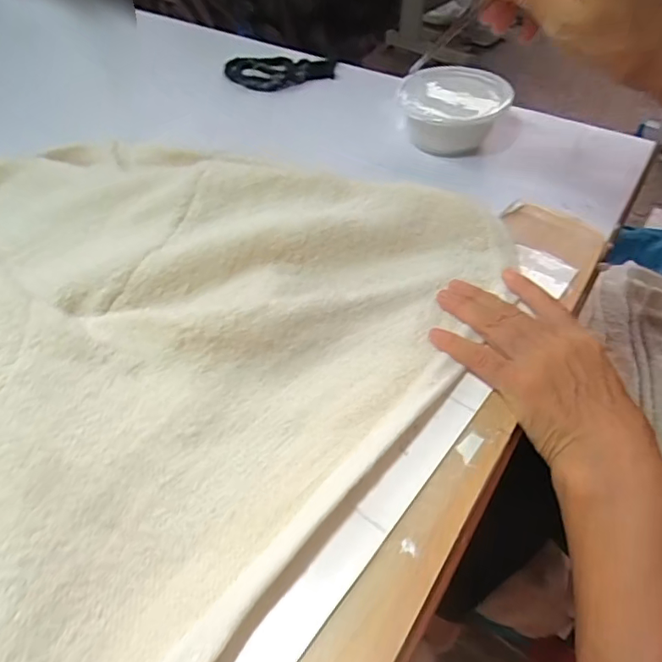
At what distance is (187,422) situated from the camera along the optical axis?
0.301m

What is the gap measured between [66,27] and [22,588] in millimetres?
754

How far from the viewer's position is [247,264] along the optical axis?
0.390m

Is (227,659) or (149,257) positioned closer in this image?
(227,659)

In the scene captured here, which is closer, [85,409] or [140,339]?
[85,409]

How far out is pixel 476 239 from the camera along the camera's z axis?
40.0 centimetres

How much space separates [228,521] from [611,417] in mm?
230

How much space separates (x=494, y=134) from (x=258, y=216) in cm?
28.8

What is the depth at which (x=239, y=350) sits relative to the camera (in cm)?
32.5

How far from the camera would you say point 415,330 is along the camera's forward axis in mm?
351

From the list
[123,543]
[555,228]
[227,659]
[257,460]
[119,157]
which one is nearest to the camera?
[227,659]

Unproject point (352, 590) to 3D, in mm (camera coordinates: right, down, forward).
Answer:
(11, 134, 251)

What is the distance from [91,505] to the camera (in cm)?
26.2

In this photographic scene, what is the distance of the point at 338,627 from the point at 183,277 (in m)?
0.262

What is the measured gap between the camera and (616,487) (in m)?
0.265

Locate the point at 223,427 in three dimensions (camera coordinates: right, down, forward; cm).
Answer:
(-6.7, 6.0, 30.3)

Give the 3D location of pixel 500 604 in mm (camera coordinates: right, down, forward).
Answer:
(267, 429, 765)

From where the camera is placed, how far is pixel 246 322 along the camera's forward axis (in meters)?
0.323

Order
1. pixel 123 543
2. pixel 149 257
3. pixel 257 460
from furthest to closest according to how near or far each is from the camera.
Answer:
pixel 149 257, pixel 257 460, pixel 123 543

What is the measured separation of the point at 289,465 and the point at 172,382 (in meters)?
0.096

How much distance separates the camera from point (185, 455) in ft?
0.952

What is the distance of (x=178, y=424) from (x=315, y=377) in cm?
9.2

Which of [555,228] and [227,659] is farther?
[555,228]
